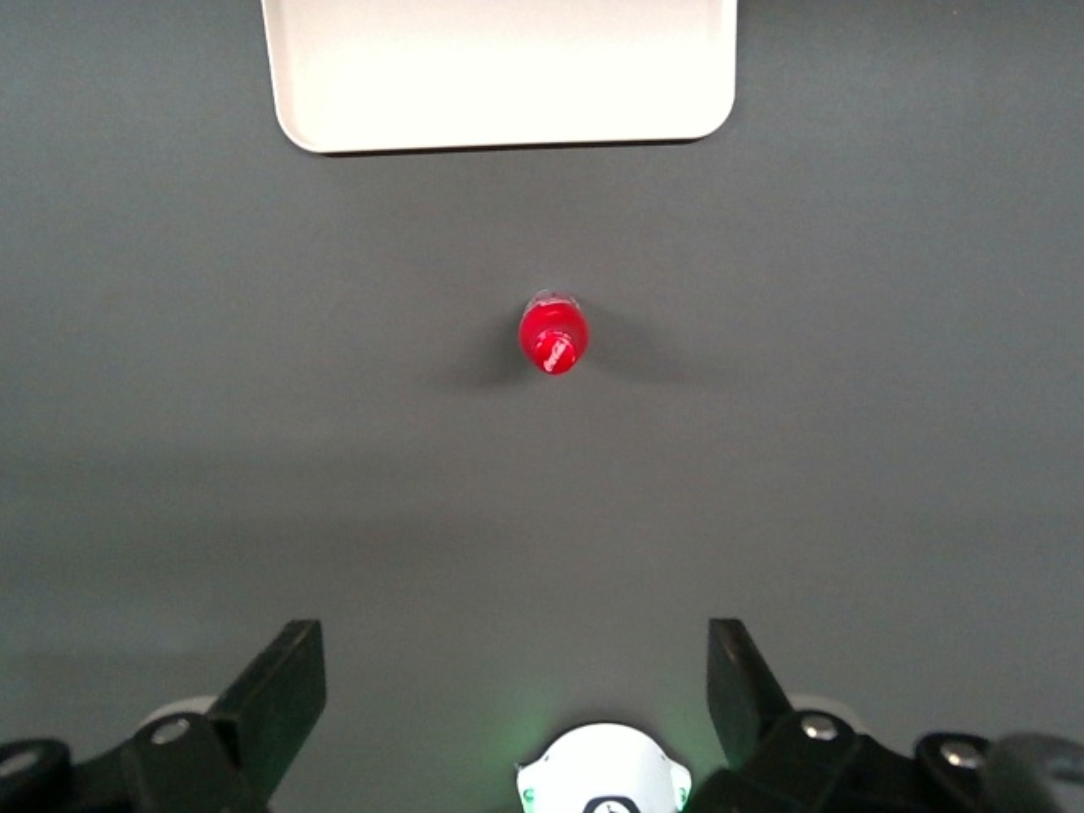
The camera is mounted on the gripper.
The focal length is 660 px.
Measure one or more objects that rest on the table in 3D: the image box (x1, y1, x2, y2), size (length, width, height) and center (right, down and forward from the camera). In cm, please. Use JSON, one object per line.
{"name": "red bottle", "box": [520, 291, 589, 374], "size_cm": [4.5, 4.1, 16.4], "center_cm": [0.9, -6.3, 50.7]}

